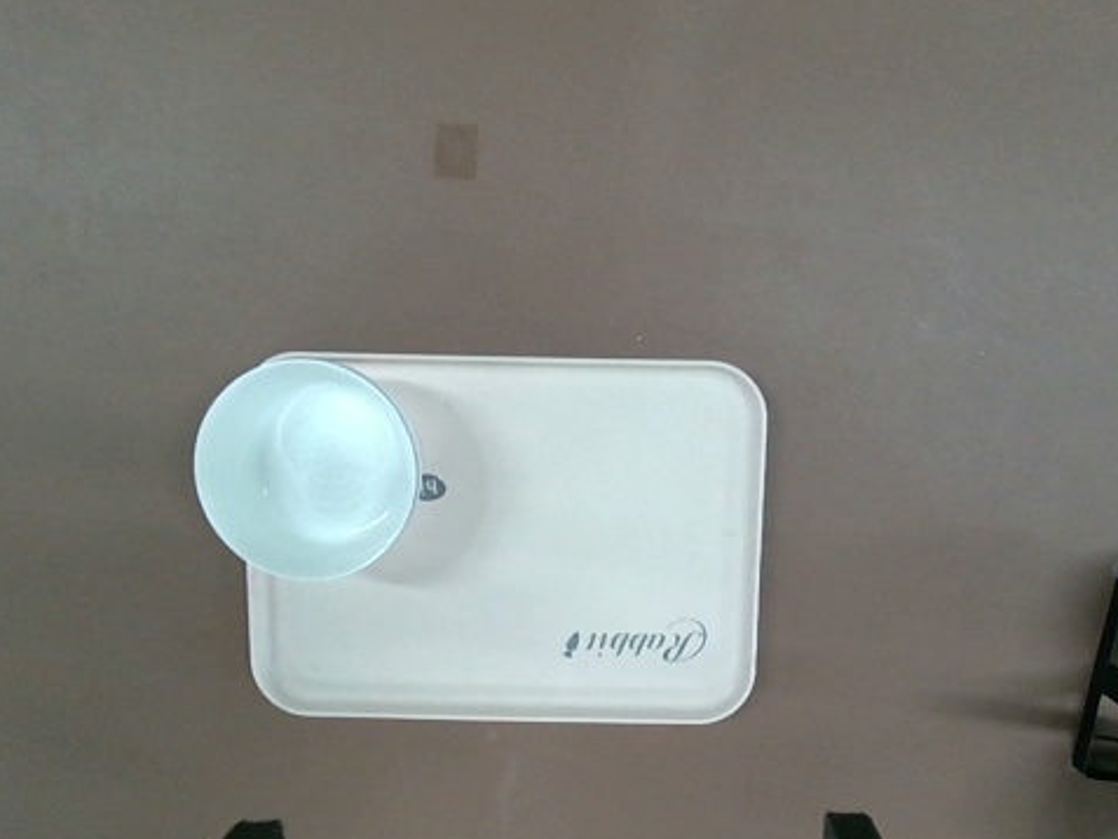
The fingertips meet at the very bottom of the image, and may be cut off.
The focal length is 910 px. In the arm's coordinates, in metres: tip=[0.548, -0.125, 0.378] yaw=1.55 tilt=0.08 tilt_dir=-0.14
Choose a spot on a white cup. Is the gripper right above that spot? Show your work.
White cup: pixel (305, 455)
Spot straight below the gripper: (605, 486)
Offset right in the picture ≈ -0.173 m
Offset up in the picture ≈ 0.024 m
Picture right, in the arm's axes = (cos(yaw), sin(yaw)) = (cos(1.55), sin(1.55)) = (0.021, 1.000)
Picture up, in the arm's axes = (-sin(yaw), cos(yaw)) = (-1.000, 0.021)
Move = offset right × picture right + offset up × picture up = -0.173 × (0.021, 1.000) + 0.024 × (-1.000, 0.021) = (-0.028, -0.172) m
New position = tip + move = (0.548, -0.125) + (-0.028, -0.172) = (0.520, -0.297) m
Length of the move = √((-0.028)² + (-0.172)²) = 0.174 m
Lined up (within 0.02 m)? 0.174 ≥ 0.02, so no
